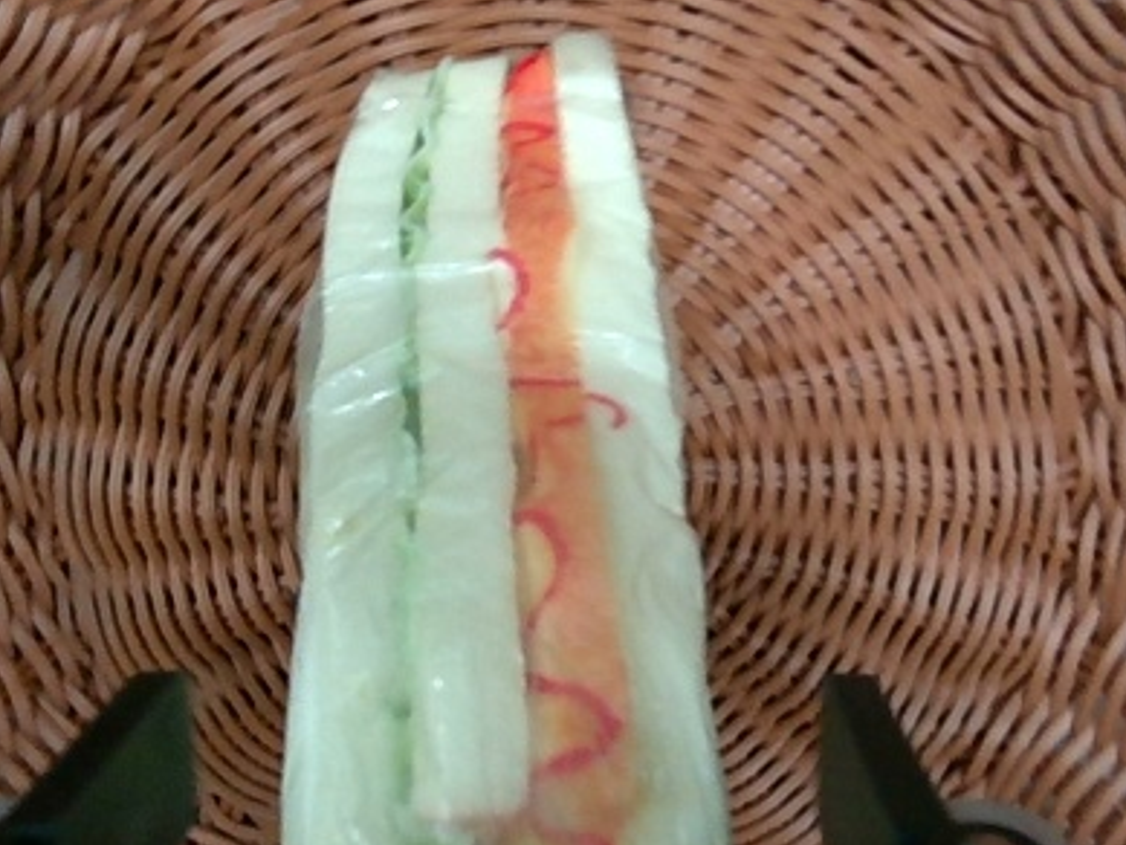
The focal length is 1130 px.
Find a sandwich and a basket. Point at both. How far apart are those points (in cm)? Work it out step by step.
Sandwich: pixel (508, 557), depth ≈ 13.1 cm
Basket: pixel (1055, 209), depth ≈ 21.8 cm
Gap across the image ≈ 11.2 cm
Depth gap = 21.8 - 13.1 = 8.7 cm
Straight-line distance = √(gap across the image² + depth gap²) = √(11.2² + 8.7²) = 14.2 cm
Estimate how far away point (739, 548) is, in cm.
22.8
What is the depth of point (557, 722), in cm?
12.2
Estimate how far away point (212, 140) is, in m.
0.221
